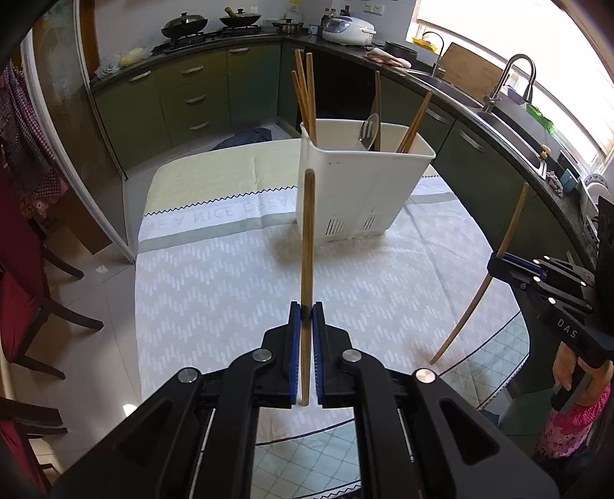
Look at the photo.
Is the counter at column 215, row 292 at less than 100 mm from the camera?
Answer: no
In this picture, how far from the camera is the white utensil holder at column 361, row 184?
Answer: 236 mm
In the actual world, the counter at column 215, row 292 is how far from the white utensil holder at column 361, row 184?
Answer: 214 mm
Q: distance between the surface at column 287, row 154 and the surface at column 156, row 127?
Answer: 1376 mm
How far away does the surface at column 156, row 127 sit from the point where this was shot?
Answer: 1184 mm
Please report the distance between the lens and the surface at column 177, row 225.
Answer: 323 mm
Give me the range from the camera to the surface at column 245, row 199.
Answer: 360 mm
